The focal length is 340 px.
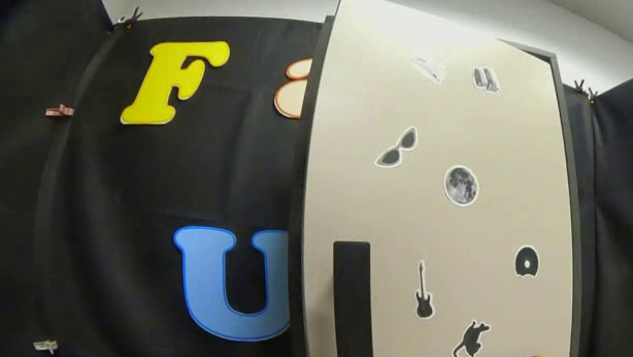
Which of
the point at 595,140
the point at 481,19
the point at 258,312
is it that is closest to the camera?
the point at 258,312

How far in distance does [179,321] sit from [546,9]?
2.528 metres

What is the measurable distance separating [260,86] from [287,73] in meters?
0.091

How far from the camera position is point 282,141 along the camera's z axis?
34.90 inches

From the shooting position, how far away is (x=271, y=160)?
86.9cm

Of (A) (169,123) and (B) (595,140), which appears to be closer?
(A) (169,123)

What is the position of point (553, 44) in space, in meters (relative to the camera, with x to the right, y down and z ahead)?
(1.218, -0.924, 1.366)

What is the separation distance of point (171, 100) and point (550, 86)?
937mm

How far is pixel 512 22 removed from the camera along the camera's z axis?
1.366 metres

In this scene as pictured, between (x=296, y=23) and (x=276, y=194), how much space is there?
656 millimetres

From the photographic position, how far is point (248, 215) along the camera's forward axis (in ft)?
2.707

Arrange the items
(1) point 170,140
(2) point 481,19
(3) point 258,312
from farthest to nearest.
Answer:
(2) point 481,19
(1) point 170,140
(3) point 258,312

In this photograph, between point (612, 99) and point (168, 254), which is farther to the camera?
point (612, 99)

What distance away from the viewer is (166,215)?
808mm

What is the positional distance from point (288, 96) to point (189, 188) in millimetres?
388

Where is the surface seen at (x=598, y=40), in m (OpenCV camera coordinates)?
(1.787, -1.209, 1.484)

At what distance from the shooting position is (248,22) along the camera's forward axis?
3.288 ft

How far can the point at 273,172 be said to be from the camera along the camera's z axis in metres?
0.861

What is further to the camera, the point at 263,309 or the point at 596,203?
the point at 596,203

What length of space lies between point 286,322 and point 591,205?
1149mm

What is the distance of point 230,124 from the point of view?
889 mm

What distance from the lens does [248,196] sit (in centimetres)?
83.8

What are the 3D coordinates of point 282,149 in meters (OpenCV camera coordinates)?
(-0.092, -0.088, 0.881)
